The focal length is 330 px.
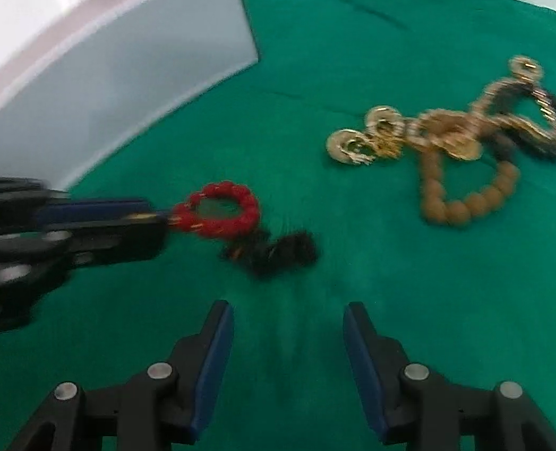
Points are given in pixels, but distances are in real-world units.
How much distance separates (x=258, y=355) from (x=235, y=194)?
8.7 cm

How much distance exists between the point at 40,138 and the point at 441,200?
0.874ft

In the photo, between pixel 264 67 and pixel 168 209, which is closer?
pixel 168 209

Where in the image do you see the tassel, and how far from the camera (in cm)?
[282,253], 14.9 cm

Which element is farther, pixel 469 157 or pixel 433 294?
pixel 469 157

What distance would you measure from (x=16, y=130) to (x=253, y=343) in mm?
218

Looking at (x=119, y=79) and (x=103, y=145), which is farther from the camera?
(x=103, y=145)

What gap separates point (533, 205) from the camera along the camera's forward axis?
133 millimetres

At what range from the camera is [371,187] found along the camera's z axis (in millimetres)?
163

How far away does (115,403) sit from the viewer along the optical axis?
0.221 feet

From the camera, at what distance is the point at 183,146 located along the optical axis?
218 millimetres

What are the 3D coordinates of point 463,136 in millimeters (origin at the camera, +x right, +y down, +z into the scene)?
(102, -49, 154)

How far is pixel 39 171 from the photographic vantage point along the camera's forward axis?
204 millimetres

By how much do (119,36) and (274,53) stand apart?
0.452 ft

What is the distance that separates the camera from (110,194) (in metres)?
0.210

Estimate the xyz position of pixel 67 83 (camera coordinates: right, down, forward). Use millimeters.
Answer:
(-148, -99, 177)

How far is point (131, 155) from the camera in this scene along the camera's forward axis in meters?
0.228

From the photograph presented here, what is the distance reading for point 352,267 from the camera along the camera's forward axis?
143 millimetres
